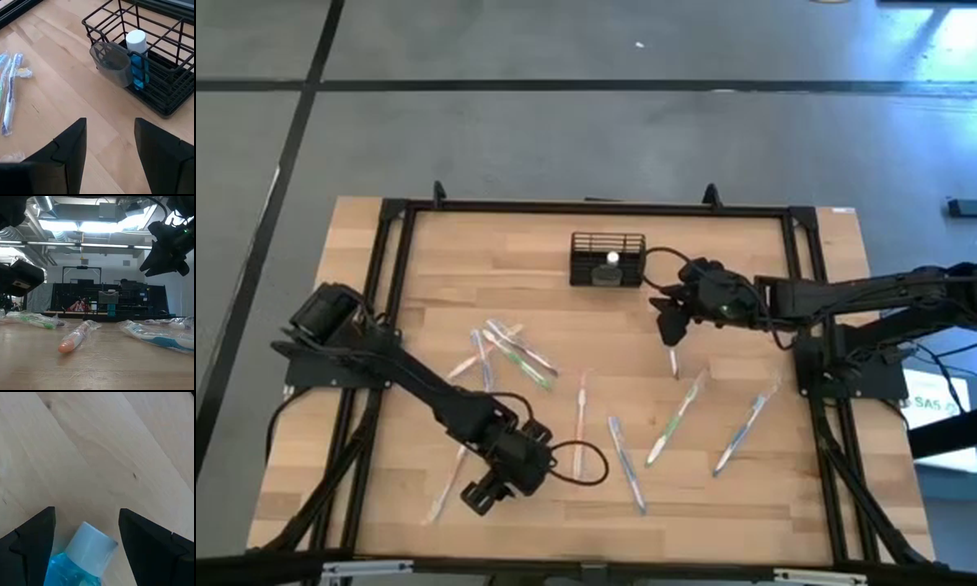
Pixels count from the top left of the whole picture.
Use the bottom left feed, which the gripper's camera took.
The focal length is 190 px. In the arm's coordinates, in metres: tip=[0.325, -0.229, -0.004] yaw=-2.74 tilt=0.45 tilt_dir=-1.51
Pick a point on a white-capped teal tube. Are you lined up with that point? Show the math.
White-capped teal tube: pixel (81, 557)
Where the gripper would land: (86, 515)
Gap right in the image: about -0.005 m
Gap up in the image: about -0.021 m
Image right, in the arm's axes = (cos(yaw), sin(yaw)) = (cos(-2.74), sin(-2.74)) = (-0.920, -0.391)
Image up, in the arm's axes = (-sin(yaw), cos(yaw)) = (0.391, -0.920)
Move = gap right * image right + gap up * image up = -0.005 * (-0.920, -0.391) + (-0.021) * (0.391, -0.920) = (-0.004, 0.021) m
Goal = tip + move = (0.325, -0.229) + (-0.004, 0.021) = (0.321, -0.208) m
Length of the move = sqrt((-0.004)^2 + 0.021^2) = 0.021 m
Lined up (within 0.02 m)? 0.021 >= 0.02, so no
